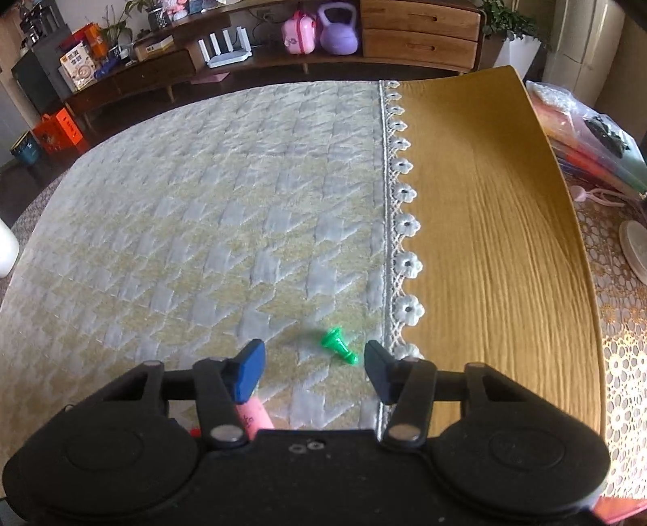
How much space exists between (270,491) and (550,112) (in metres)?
0.406

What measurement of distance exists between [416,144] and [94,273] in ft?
1.173

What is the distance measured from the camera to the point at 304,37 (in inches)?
40.65

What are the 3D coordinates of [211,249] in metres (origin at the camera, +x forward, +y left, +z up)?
(0.241, 0.089, 0.022)

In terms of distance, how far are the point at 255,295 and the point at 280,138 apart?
18.4cm

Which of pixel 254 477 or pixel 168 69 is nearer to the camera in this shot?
pixel 254 477

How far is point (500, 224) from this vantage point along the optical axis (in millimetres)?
220

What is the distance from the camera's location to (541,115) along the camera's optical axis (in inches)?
9.15

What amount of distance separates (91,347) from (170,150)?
0.827ft

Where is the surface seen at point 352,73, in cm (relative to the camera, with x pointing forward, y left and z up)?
(120.3, -16.5, 96.8)

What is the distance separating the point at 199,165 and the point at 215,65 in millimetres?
1395

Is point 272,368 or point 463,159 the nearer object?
point 272,368

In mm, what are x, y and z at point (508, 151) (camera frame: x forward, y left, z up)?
(248, -199, 130)

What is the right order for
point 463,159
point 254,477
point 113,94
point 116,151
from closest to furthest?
point 254,477 → point 463,159 → point 116,151 → point 113,94

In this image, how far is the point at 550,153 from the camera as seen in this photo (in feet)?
0.710

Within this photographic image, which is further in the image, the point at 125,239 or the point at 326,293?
the point at 125,239

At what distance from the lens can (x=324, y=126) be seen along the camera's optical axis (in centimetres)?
30.3

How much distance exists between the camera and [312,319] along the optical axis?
20.2 cm

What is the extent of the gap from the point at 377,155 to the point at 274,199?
10.7 centimetres

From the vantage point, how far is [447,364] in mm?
176

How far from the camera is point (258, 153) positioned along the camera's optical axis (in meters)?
0.293

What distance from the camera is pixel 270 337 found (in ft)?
0.655

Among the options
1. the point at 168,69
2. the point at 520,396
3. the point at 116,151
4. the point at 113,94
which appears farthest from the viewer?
the point at 113,94
